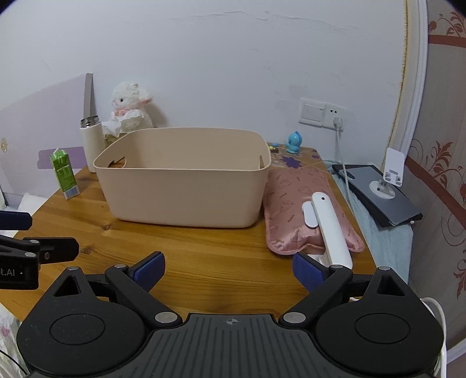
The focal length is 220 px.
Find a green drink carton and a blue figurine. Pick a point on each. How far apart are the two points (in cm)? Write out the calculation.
Green drink carton: pixel (65, 174), depth ≈ 37.7 cm
Blue figurine: pixel (294, 142), depth ≈ 63.8 cm
Difference in the image plane ≈ 58.1 cm
Depth difference = 63.8 − 37.7 = 26.1 cm
Distance = √(difference in the image plane² + depth difference²) = √(58.1² + 26.1²) = 63.7 cm
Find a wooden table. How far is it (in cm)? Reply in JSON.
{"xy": [204, 256], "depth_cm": 31.2}
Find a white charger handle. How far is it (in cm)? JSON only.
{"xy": [331, 227], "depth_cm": 26.8}
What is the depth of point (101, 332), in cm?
4.4
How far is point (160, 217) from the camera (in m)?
0.33
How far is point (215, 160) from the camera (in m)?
0.47
